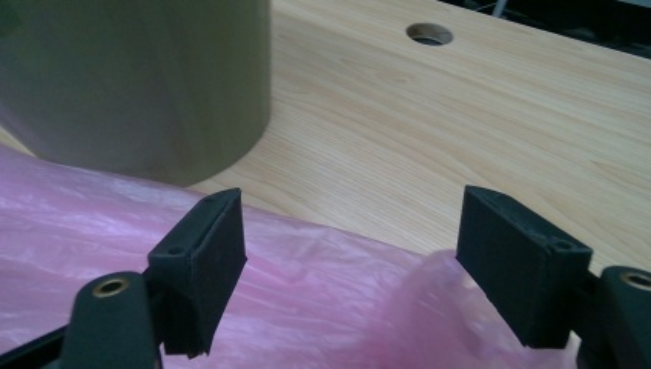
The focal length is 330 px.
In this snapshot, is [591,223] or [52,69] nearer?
[52,69]

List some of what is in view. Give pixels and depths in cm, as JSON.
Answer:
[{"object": "bag", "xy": [307, 292], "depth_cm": 17.3}]

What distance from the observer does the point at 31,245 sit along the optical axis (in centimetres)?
18.4

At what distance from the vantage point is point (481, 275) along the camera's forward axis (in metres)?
0.089

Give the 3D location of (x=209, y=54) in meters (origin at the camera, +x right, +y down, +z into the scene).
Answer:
(-0.057, -0.064, 0.165)

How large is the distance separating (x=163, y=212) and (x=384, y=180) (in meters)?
0.137

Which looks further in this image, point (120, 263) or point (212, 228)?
point (120, 263)

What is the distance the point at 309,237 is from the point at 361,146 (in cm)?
8.4

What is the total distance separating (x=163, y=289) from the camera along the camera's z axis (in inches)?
2.56

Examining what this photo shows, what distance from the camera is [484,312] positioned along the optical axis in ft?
0.520

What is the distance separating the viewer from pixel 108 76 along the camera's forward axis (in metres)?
0.145

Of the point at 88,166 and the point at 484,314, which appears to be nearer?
the point at 484,314

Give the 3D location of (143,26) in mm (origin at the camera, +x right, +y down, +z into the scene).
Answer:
(-75, -65, 137)

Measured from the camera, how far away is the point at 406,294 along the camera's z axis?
0.169 metres

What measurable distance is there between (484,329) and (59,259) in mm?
220

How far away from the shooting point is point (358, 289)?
6.87 inches

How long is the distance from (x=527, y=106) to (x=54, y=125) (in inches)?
12.73

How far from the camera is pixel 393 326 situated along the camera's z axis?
16.1cm
